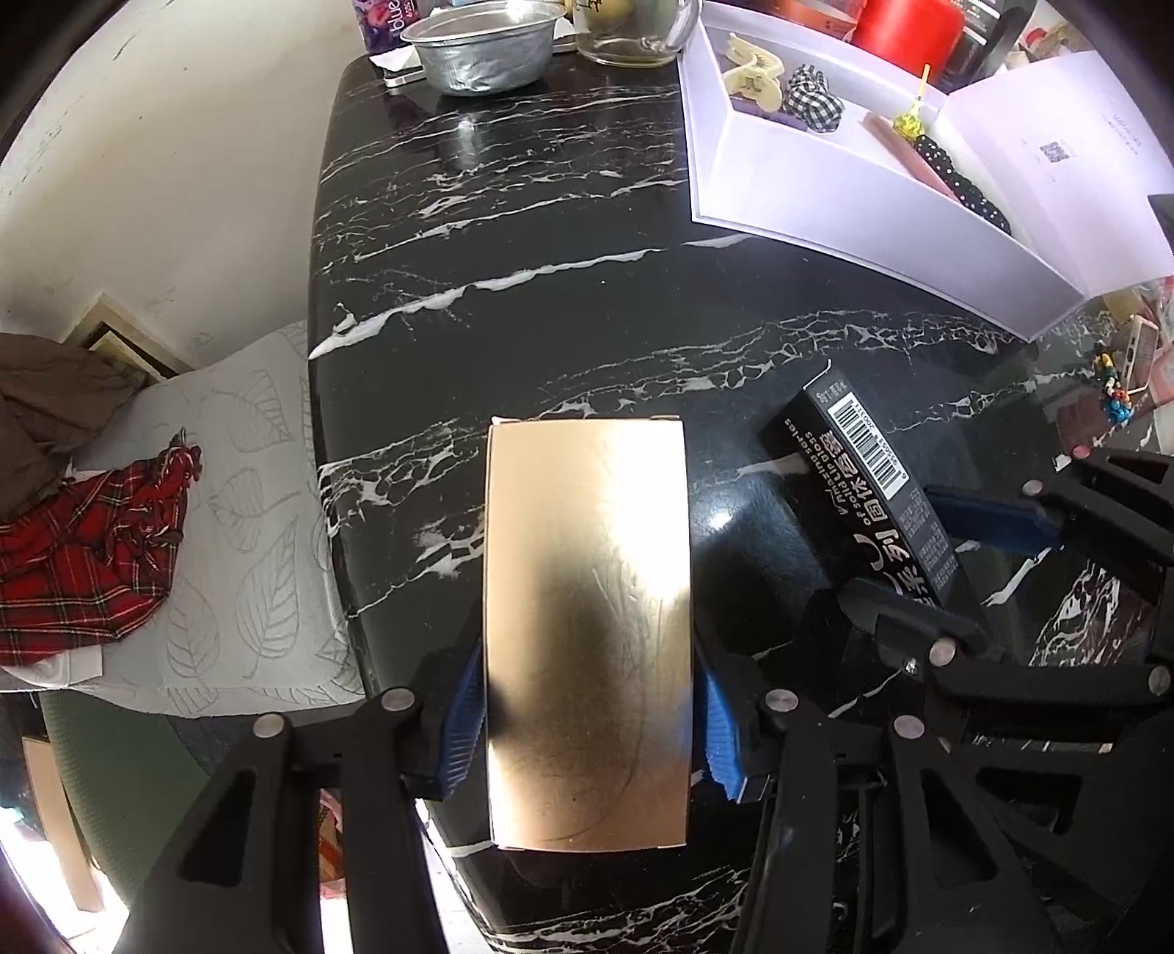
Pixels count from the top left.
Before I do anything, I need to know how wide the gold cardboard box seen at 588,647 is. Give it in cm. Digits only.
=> 4.3
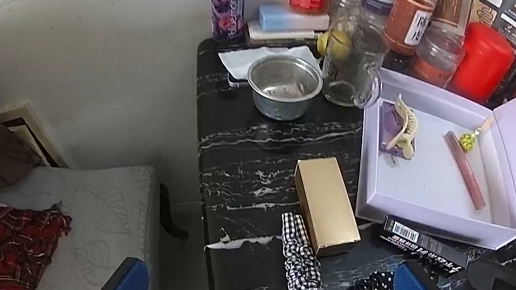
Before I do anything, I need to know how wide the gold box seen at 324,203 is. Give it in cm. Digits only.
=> 5.0
